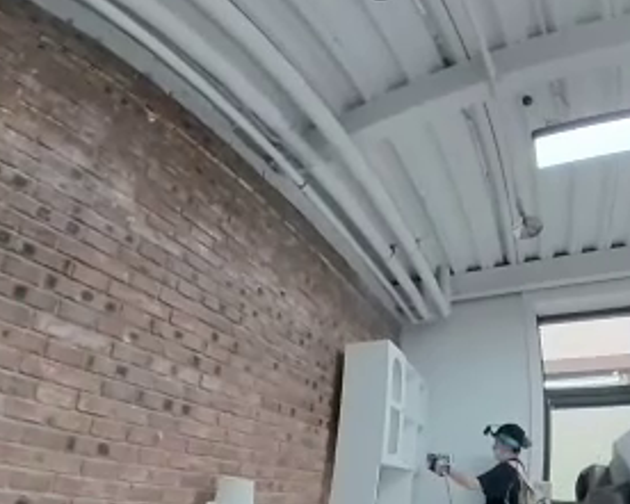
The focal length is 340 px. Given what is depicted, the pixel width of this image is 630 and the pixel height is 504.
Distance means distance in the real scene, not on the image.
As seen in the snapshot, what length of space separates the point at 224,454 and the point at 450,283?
2644mm

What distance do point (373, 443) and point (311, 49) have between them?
1895mm

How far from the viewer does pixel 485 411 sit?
8.381ft

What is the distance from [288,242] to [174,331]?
908mm

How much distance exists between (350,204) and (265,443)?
4.153ft

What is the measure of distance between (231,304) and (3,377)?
2.880ft

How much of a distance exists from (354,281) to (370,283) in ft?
0.868

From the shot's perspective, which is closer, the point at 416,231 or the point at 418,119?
the point at 418,119

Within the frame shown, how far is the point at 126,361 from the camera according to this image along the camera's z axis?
84.3 cm

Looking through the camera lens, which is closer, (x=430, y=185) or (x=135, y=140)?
(x=135, y=140)

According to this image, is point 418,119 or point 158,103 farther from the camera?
point 418,119

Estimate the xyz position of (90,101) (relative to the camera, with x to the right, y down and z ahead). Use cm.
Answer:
(-69.3, -55.6, 100.2)

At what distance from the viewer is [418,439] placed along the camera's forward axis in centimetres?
220.4

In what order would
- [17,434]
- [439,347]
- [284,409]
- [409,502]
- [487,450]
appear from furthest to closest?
[439,347], [487,450], [409,502], [284,409], [17,434]

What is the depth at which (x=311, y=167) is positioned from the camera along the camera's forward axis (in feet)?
5.624

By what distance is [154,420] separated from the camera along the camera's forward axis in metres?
0.860

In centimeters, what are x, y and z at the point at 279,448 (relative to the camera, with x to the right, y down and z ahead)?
(-11.5, 85.5, 136.2)

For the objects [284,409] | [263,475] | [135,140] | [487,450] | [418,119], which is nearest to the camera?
[135,140]

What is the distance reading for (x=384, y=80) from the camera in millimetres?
1785

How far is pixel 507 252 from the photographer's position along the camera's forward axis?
115.79 inches

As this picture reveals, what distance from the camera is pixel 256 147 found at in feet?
5.496

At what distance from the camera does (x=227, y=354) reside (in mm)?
1223

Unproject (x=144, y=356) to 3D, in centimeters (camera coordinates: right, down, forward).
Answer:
(-49.9, 30.1, 90.4)
